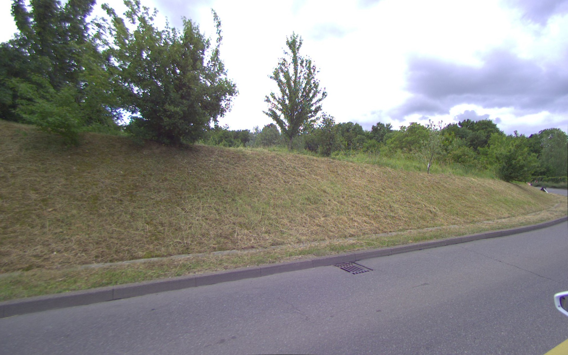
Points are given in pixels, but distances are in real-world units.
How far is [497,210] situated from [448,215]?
414 cm

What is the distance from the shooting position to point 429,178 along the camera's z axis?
13.9m

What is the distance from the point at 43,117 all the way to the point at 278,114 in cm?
797

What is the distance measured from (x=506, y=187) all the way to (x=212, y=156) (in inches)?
722

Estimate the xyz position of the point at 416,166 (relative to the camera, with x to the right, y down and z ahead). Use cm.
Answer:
(680, -67, 1525)

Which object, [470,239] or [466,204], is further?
[466,204]

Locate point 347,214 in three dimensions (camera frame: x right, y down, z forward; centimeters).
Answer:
(178, 96, 843)

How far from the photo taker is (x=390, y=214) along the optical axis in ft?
30.1

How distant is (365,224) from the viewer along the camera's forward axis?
26.6 feet

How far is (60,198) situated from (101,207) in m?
0.75

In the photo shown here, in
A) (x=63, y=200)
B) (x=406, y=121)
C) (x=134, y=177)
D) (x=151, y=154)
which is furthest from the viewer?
(x=406, y=121)

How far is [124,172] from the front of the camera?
7036 mm

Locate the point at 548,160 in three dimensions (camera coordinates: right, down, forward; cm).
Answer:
(5668, -399, 6280)

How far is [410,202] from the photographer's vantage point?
1064cm

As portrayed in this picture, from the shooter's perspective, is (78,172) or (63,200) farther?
(78,172)

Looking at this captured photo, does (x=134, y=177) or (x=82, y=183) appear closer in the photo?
(x=82, y=183)

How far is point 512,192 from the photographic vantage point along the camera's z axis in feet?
57.4

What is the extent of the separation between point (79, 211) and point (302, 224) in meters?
4.74

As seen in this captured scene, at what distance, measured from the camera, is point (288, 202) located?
26.2 ft

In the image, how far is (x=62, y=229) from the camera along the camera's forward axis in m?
5.06

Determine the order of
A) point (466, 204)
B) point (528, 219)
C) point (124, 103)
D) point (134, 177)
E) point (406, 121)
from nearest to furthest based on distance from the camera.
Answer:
point (134, 177) → point (124, 103) → point (528, 219) → point (466, 204) → point (406, 121)

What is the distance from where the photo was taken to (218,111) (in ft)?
32.7

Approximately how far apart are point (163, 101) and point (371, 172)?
825 cm
